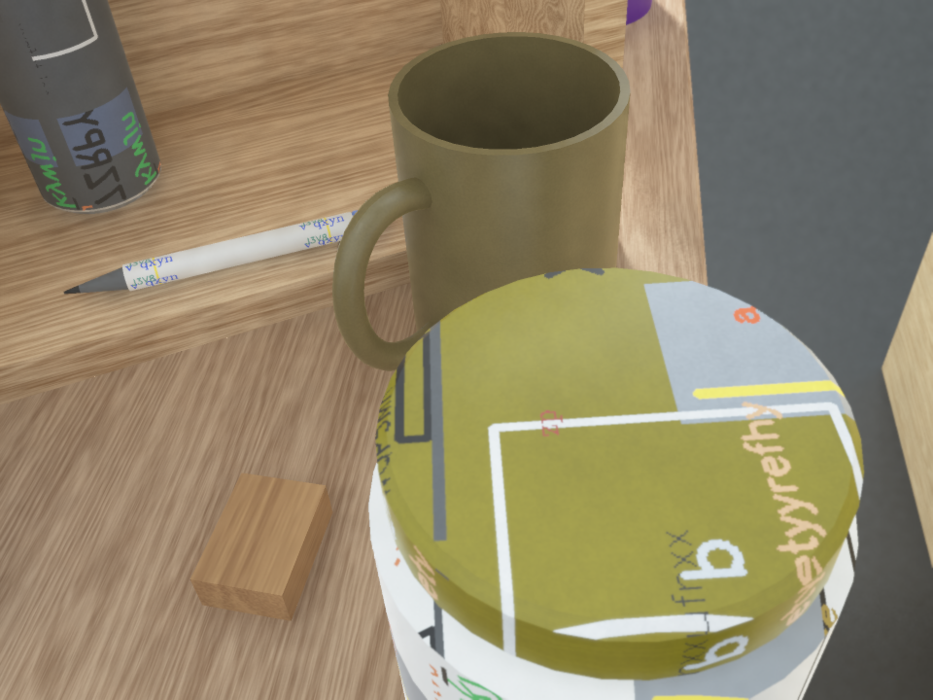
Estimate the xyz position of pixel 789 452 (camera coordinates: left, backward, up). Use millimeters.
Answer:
(-49, -142, -16)

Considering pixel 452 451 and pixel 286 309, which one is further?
pixel 286 309

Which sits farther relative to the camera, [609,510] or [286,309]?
[286,309]

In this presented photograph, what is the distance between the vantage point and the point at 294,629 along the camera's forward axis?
0.918 feet

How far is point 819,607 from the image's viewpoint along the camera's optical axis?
0.466ft

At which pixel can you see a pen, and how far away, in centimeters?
[220, 256], 36.8 centimeters

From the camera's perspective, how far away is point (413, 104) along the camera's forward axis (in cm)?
31.0

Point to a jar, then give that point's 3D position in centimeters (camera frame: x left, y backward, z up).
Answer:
(612, 497), at (-2.1, -13.7, -2.2)

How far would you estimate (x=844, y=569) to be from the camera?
14.8 cm

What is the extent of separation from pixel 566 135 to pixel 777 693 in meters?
0.231

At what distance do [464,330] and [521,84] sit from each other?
0.186 meters

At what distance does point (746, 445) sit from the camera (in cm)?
14.3

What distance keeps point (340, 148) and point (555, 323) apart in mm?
294

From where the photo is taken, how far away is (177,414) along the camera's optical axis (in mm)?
344

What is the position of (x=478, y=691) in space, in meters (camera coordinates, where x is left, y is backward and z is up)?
(-0.002, -0.141, -0.052)

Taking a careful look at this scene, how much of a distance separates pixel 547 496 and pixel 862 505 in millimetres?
1092

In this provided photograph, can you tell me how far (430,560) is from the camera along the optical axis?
13.3 centimetres

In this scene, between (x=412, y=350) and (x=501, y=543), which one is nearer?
(x=501, y=543)

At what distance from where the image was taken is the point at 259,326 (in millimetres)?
375
